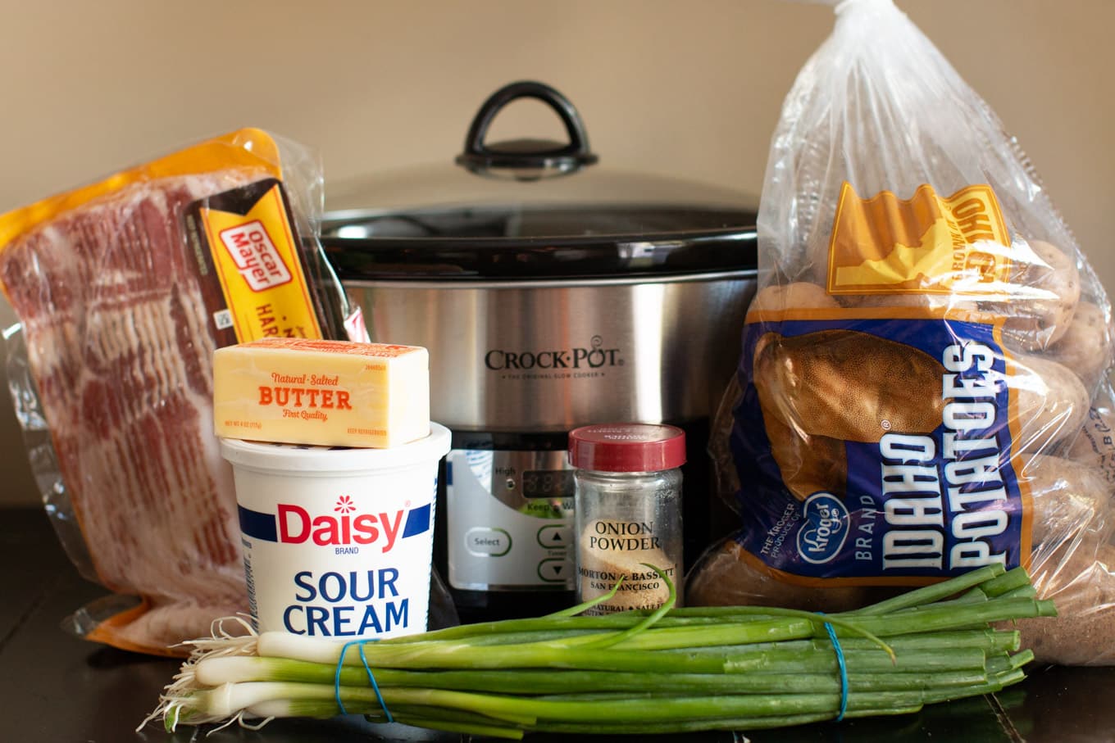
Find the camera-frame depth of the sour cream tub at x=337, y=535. Approx. 33.0 inches
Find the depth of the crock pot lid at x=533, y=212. Approx. 38.9 inches
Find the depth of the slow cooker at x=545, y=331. Approx. 37.1 inches
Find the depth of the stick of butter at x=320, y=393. Approx. 32.7 inches
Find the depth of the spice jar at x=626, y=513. Approx. 35.4 inches
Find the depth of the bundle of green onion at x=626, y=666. Approx. 31.9 inches
